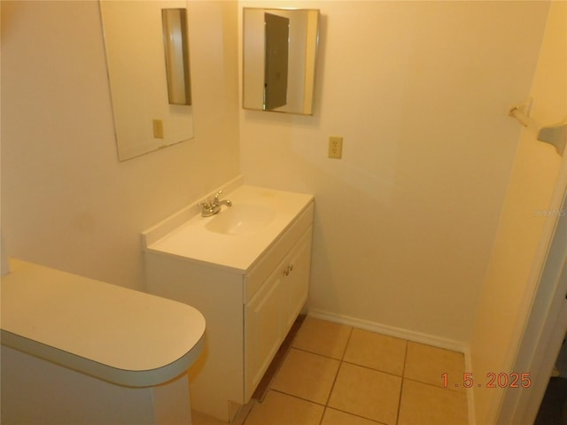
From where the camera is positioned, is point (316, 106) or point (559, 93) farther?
point (316, 106)

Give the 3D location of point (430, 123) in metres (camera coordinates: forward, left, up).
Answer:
(1.98, -0.71, 0.43)

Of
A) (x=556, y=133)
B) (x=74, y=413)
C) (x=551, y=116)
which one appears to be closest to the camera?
(x=74, y=413)

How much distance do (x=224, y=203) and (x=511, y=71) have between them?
56.6 inches

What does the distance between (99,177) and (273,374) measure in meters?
1.34

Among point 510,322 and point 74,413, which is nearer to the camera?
point 74,413

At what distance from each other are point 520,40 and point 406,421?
69.2 inches

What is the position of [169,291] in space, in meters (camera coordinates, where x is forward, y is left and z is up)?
(1.70, 0.47, -0.33)

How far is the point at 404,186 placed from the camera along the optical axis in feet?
6.97

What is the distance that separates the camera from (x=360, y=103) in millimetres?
2057

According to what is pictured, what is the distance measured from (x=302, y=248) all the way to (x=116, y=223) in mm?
1025

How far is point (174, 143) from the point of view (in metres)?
1.75

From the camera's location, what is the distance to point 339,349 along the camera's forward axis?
2326mm

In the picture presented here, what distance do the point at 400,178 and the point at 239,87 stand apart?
983mm

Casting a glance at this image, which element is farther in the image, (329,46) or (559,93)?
(329,46)

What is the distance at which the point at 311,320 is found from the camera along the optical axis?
257 cm

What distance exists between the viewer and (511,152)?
75.1 inches

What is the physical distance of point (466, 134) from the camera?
6.38 ft

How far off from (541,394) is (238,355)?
1.12m

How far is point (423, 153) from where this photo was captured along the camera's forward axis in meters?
2.04

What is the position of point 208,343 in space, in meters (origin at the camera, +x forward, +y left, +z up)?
(1.72, 0.31, -0.55)

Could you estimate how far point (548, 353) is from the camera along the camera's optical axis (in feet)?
4.57

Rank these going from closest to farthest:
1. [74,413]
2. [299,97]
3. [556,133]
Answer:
1. [74,413]
2. [556,133]
3. [299,97]
